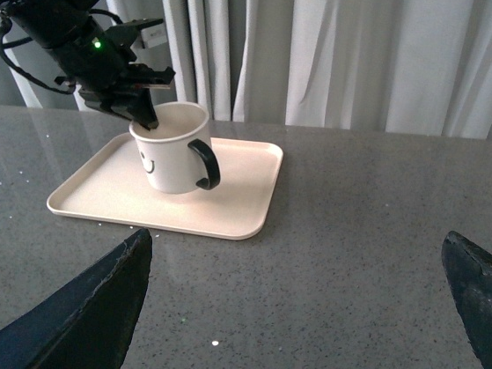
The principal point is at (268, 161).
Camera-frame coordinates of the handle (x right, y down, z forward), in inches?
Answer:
(-3.3, -0.8, 15.9)
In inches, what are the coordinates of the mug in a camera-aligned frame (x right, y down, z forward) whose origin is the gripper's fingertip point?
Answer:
(-4.5, -1.1, 12.0)
